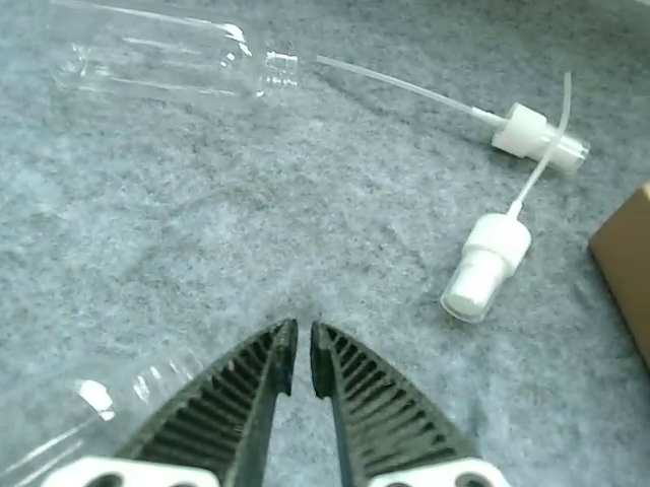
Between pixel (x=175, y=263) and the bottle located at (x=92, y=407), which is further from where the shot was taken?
Pixel (x=175, y=263)
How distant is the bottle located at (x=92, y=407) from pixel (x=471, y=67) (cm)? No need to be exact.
Approximately 26 centimetres
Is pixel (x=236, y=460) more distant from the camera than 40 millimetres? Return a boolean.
True
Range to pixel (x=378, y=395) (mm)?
Approximately 97 millimetres
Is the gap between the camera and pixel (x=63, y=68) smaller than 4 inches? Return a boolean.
False
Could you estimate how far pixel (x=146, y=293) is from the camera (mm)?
Approximately 174 millimetres
